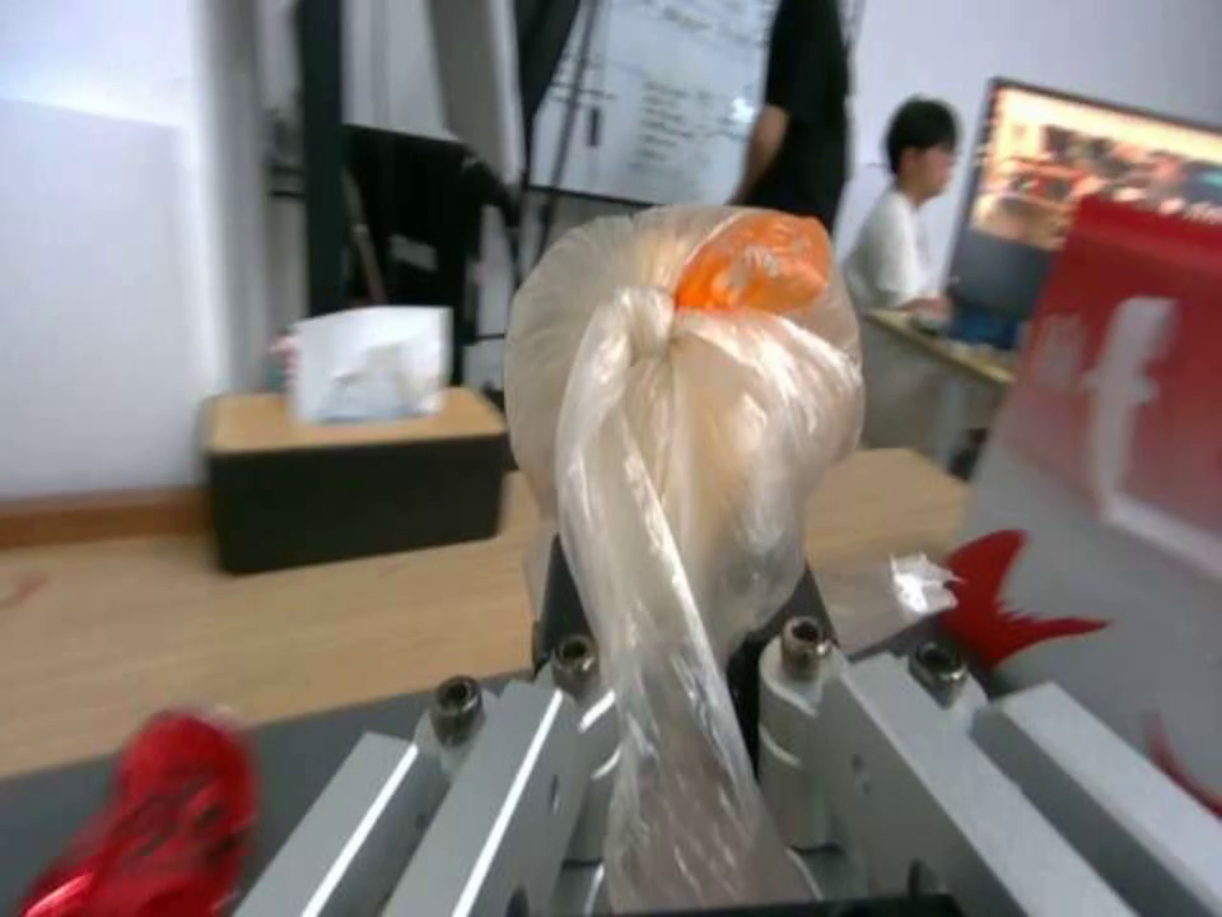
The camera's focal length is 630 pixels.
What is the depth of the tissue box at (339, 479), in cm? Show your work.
True size ≈ 22.1 cm
Edge pixels: (209, 485), (503, 473)
Size in pixels = √((503 - 209)² + (485 - 473)²) = 294 px
Distance from the camera = focal length × true size / size in pixels = 630 × 22.1 / 294 = 47.4 cm
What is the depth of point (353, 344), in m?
0.504
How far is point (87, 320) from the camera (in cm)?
43.3
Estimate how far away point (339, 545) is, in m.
0.499
